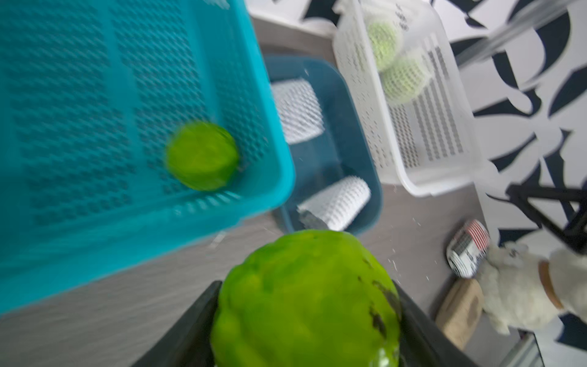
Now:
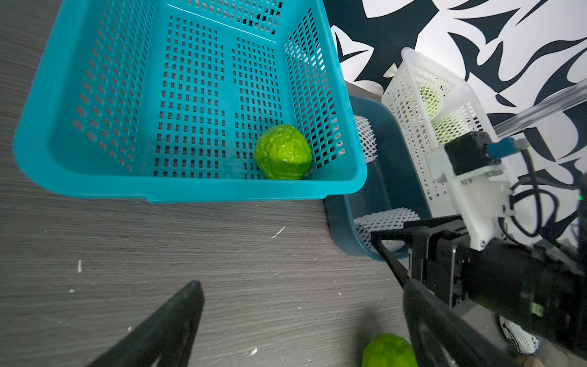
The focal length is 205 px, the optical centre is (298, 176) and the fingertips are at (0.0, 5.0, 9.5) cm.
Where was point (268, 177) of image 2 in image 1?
[189, 189]
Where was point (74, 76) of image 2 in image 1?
out of view
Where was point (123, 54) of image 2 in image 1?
out of view
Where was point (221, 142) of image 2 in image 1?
[124, 153]
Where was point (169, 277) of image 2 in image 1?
[94, 323]
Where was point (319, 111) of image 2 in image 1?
[239, 96]
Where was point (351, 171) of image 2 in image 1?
[274, 177]
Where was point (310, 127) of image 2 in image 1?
[234, 113]
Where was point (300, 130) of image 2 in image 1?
[224, 116]
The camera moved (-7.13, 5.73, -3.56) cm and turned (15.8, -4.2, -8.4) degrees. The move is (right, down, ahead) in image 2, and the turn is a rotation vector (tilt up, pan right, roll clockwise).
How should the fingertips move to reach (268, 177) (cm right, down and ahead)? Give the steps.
In image 1: (189, 189)
Lens distortion: small
With the camera's turn undone = (189, 189) rotated by (-15.8, 4.2, 8.4) degrees = (198, 231)
Disparity in x = 198 - 268 = -70 px
Pixels from centre = 198 - 298 = -100 px
Depth = (focal length × move right - pixels from centre × move ahead) / disparity = (205 × (-7.13) - (-100) × (-3.56)) / (-70) = (-1461.65 - 356) / (-70) = -1817.65 / (-70) = 26.0 cm
Right of the camera = (x - centre x) × depth / focal length = (268 - 298) × 26.0 / 205 = -3.8 cm
Down from the camera = (y - centre y) × depth / focal length = (177 - 176) × 26.0 / 205 = 0.1 cm
From the fingertips = (right, down, depth) - fingertips = (-3.8, 0.1, 26.0) - (0.0, 5.0, 9.5) = (-3.8, -4.9, 16.5) cm
Would closing now pinch that exact spot? no
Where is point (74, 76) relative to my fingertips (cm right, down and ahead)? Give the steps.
In image 1: out of view, so can't triangulate
Depth ≈ 14.5 cm
Right of the camera ≈ -15.9 cm
Down from the camera ≈ -6.6 cm
From the fingertips = (right, down, depth) - fingertips = (-15.9, -6.6, 14.5) - (0.0, 5.0, 9.5) = (-15.9, -11.6, 5.0) cm
Would closing now pinch that exact spot? no
